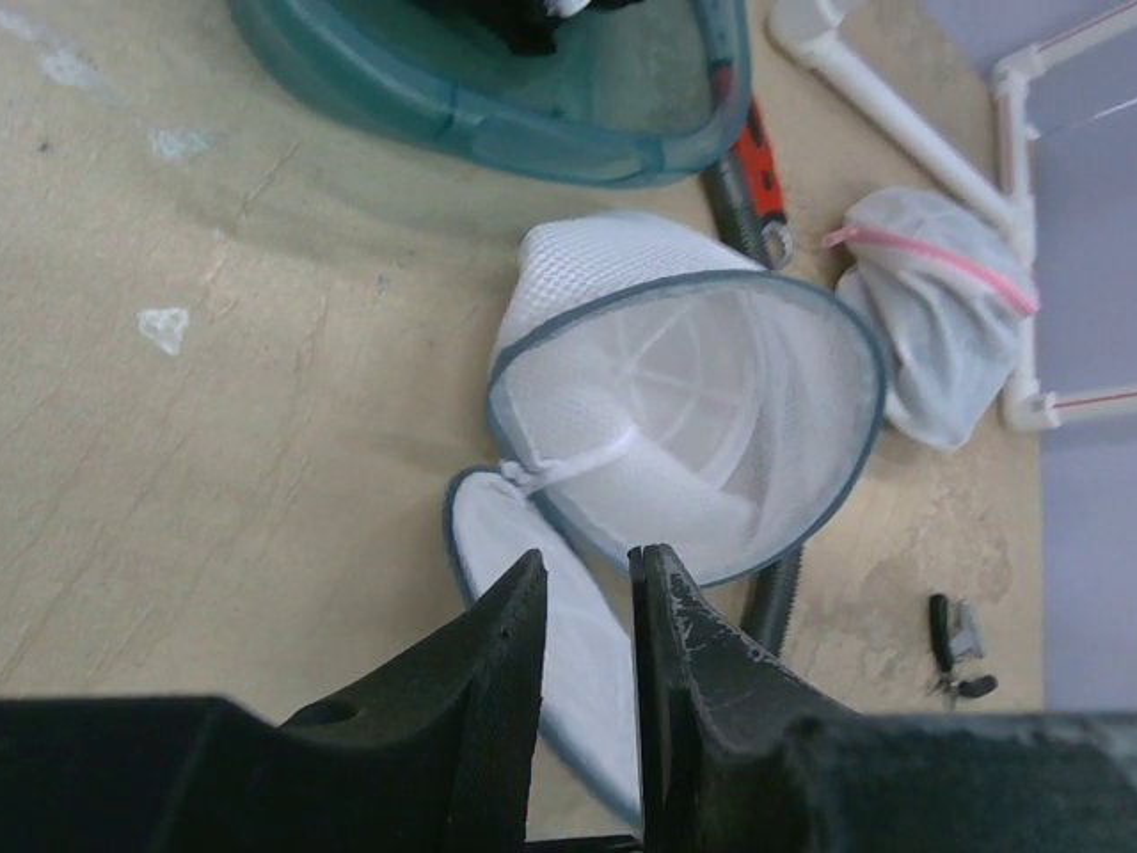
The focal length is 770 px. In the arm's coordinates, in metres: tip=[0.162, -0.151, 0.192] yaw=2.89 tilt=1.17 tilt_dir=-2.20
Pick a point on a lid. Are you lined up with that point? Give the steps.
Lid: at (494, 523)
Going straight down, the gripper lands at: (291, 571)
Error right in the picture ≈ 0.065 m
Error up in the picture ≈ 0.020 m
Picture right, in the arm's axes = (cos(yaw), sin(yaw)) = (cos(2.89), sin(2.89)) = (-0.969, 0.249)
Picture up, in the arm's axes = (-sin(yaw), cos(yaw)) = (-0.249, -0.969)
Move = error right × picture right + error up × picture up = 0.065 × (-0.969, 0.249) + 0.020 × (-0.249, -0.969) = (-0.068, -0.003) m
New position = tip + move = (0.162, -0.151) + (-0.068, -0.003) = (0.094, -0.154) m
Length of the move = √((-0.068)² + (-0.003)²) = 0.068 m
Lined up (within 0.02 m)? 0.068 ≥ 0.02, so no
